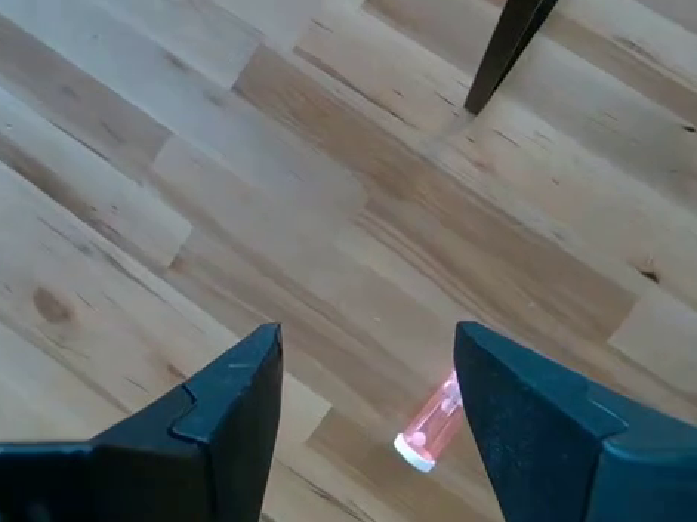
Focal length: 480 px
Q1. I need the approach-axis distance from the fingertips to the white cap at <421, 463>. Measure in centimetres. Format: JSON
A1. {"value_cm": 13.1}

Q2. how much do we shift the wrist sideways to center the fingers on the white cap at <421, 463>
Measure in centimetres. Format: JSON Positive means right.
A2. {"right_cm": 4.3}

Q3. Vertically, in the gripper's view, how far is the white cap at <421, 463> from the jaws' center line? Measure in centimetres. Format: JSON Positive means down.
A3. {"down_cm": 16.1}

